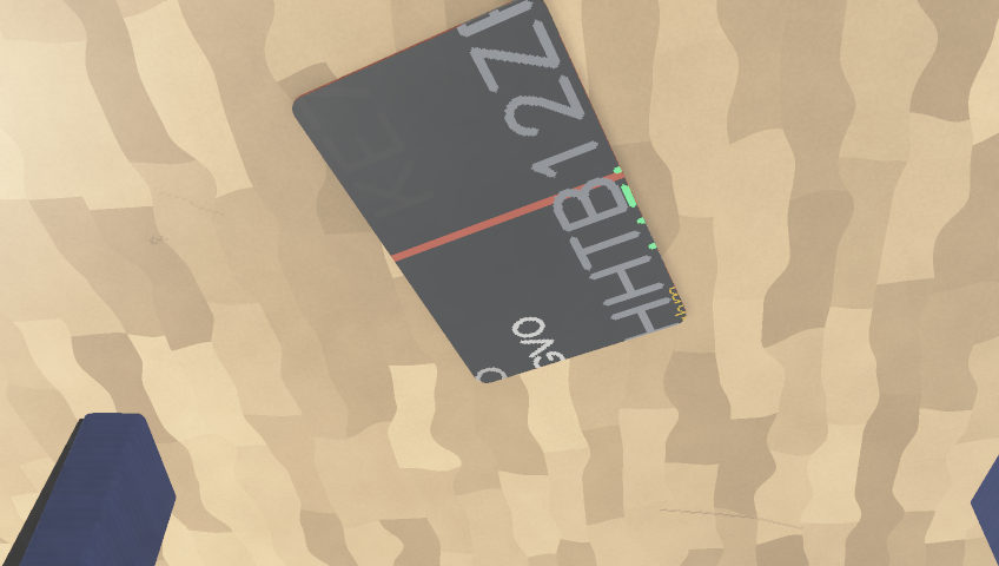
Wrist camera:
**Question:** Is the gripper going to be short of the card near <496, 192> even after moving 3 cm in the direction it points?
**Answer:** yep

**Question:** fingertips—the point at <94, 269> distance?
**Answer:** About 13.9 cm from the point at <94, 269>.

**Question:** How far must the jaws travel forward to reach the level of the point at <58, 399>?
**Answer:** 8.3 cm more.

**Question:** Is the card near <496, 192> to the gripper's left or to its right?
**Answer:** It's left for the card near <496, 192>.

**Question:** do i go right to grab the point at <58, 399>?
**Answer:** nope

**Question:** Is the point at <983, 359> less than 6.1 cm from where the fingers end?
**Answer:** nope

